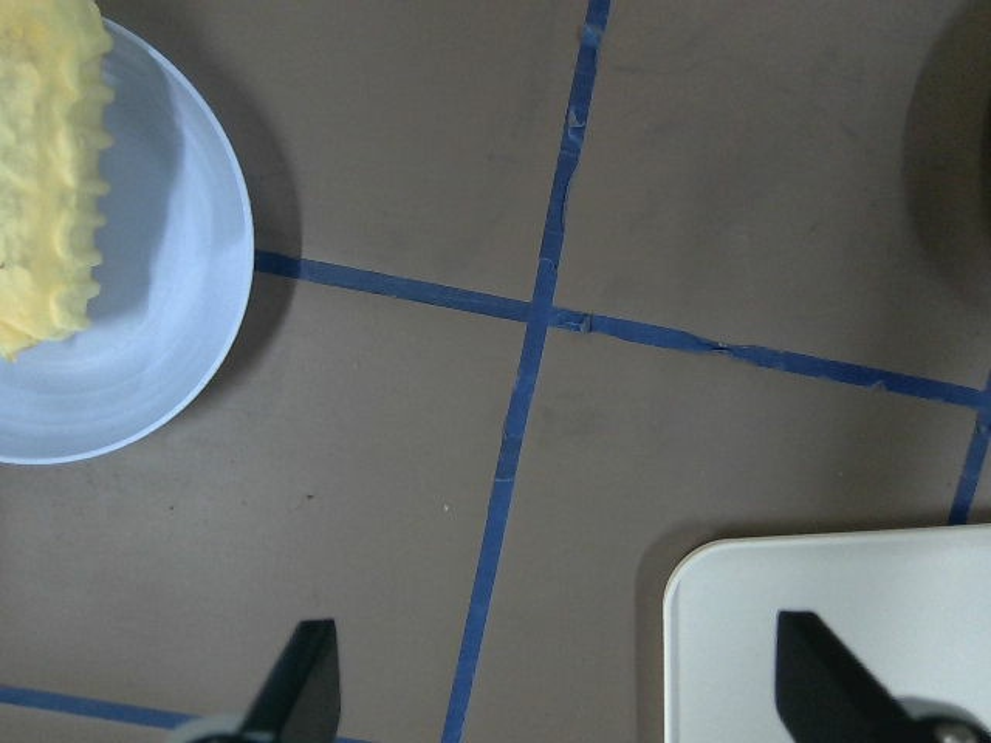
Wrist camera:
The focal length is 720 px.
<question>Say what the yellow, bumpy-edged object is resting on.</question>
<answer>A round, pale dish</answer>
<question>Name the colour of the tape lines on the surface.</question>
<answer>Blue</answer>
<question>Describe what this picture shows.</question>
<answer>A gripper's dark fingers are seen over a grey-brown surface marked with crossing blue tape, with a yellow bumpy object on a round pale dish at the upper left and a white, round-cornered flat item at the lower right.</answer>
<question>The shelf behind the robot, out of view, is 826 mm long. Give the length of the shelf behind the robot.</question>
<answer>826 mm</answer>
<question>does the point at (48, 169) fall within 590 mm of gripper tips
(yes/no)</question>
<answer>yes</answer>
